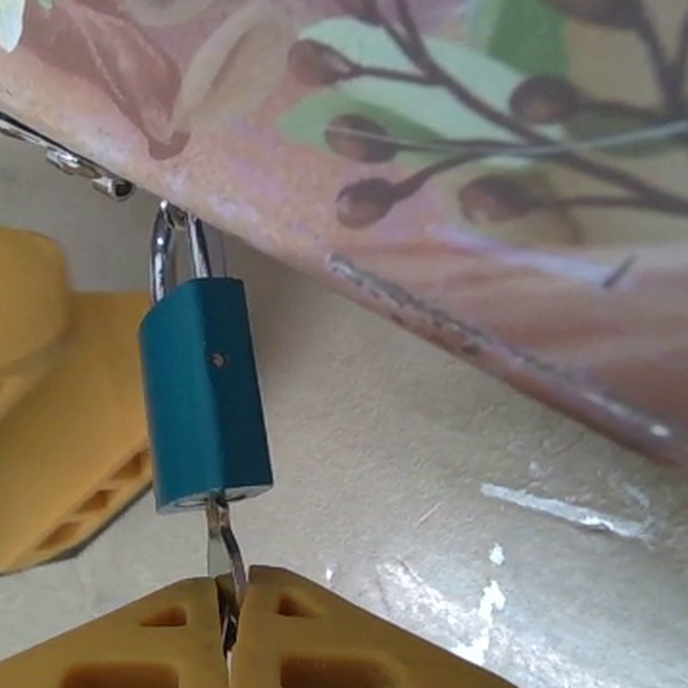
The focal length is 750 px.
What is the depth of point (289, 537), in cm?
15.7
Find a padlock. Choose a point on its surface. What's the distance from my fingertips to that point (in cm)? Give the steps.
Where the fingertips would meet: pixel (243, 626), depth ≈ 9.4 cm
Padlock: pixel (196, 344), depth ≈ 8.7 cm
Forward = object depth - fingertip depth = 8.7 - 9.4 = -0.7 cm
Right of the fingertips ≈ -0.5 cm
Down from the fingertips ≈ -3.5 cm
Distance = √(forward² + right² + down²) = √((-0.7)² + (-0.5)² + (-3.5)²) = 3.6 cm
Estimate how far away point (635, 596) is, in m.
0.110
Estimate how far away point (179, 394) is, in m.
0.088
